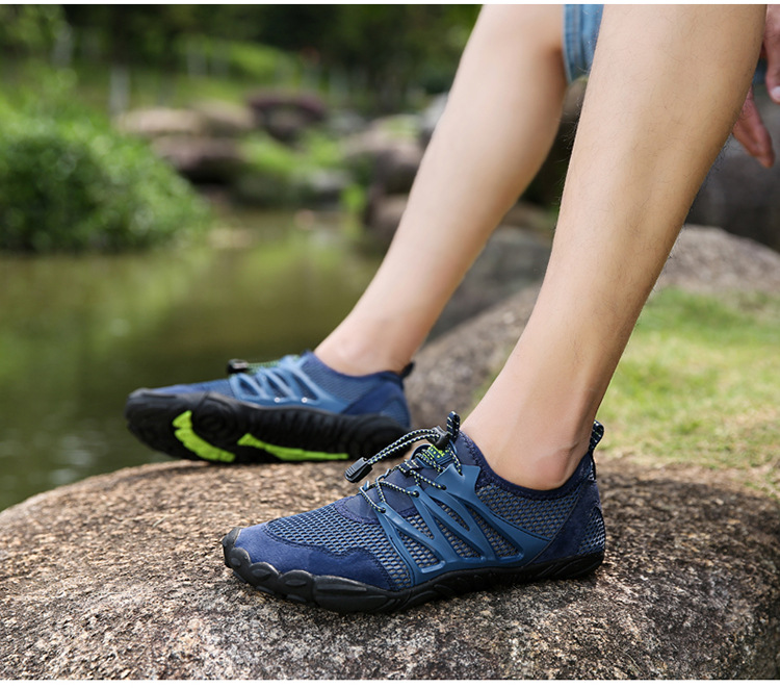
The black rubber sole at (391, 600) appears at a camera distance of eighty-six centimetres.
Going straight from the shoe lace loop at (410, 463) to the shoe toe cap at (306, 557) covers eleven centimetres.
The distance between the lens and the shoe side stripe at (450, 523) is eighty-nine centimetres.
The spot at pixel (579, 155) sits eighty-eight centimetres from the camera.
The shoe side stripe at (450, 523) and the black rubber sole at (391, 600) sit about seven centimetres from each other.
The shoe toe cap at (306, 557) appears at a camera distance of eighty-six centimetres.
The direct distance between the spot at pixel (643, 21) and the spot at pixel (575, 383) works out to twenty-six centimetres.
